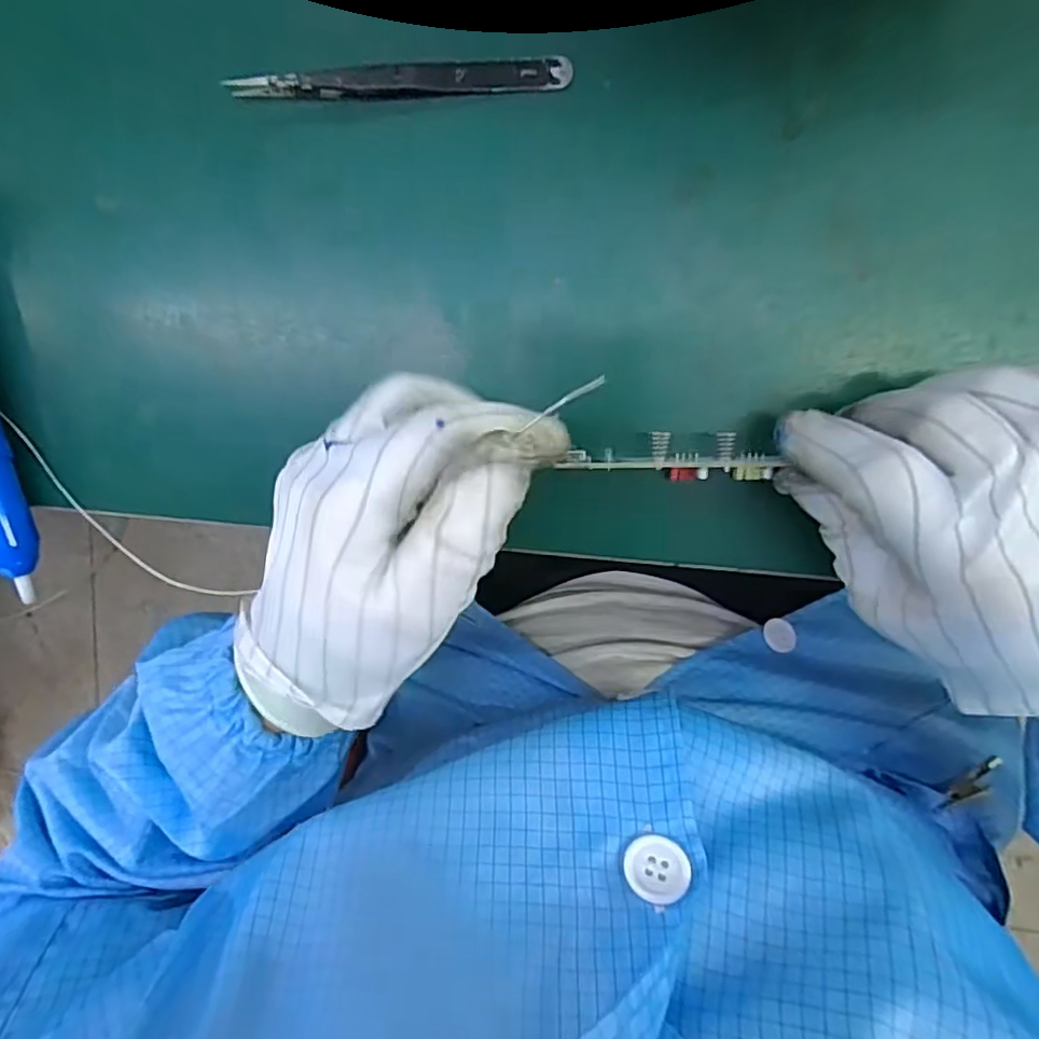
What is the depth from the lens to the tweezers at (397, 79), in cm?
24.3
